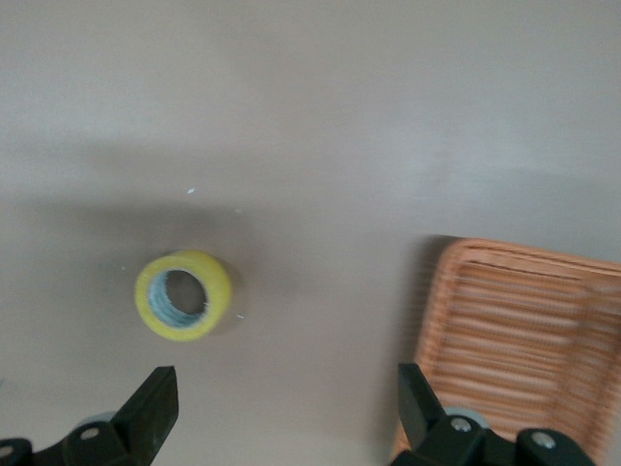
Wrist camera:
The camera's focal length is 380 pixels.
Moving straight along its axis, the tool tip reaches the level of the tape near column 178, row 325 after 31.2 centimeters.
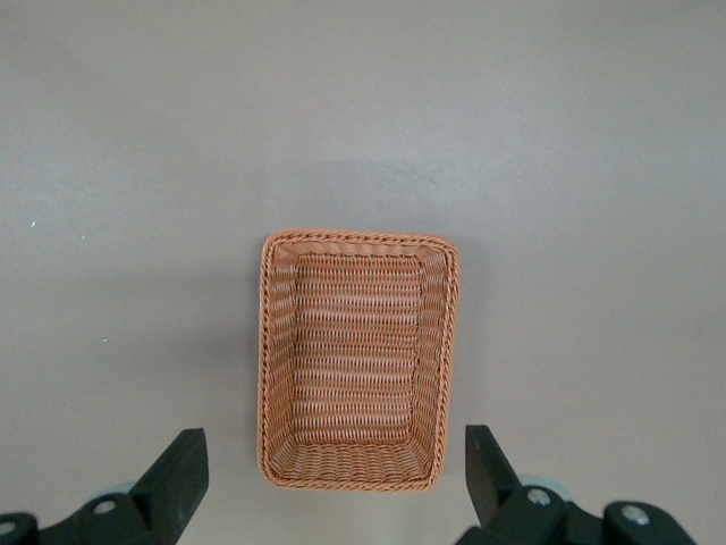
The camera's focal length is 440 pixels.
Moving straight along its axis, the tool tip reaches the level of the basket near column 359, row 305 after 42.8 centimeters.
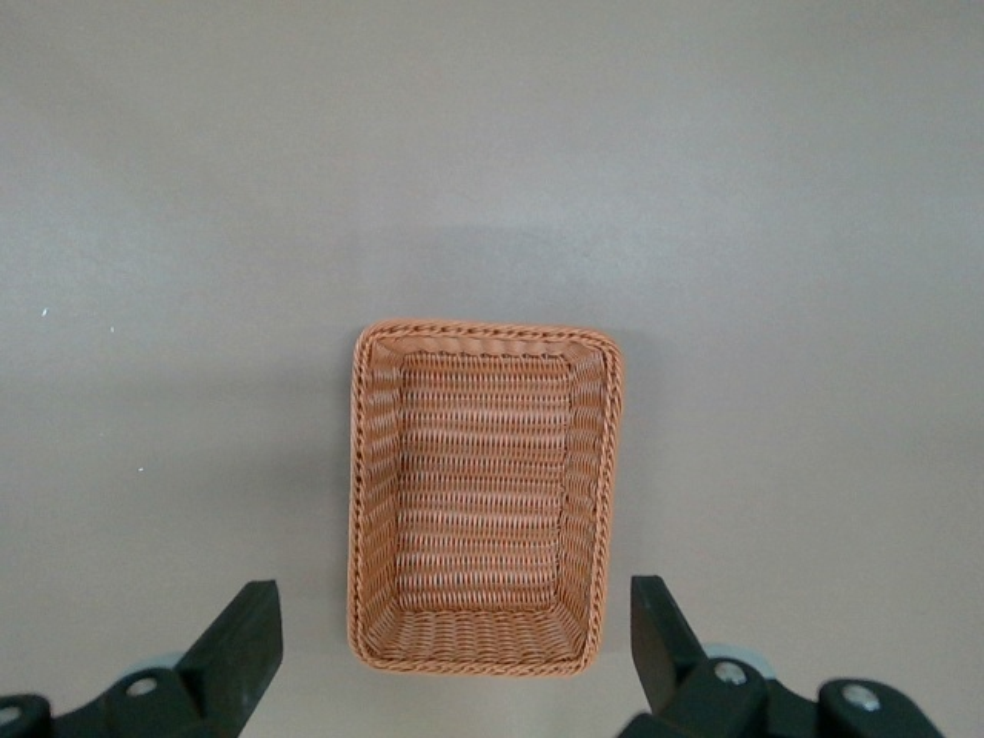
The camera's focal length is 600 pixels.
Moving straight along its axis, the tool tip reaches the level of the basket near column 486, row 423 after 42.6 centimeters.
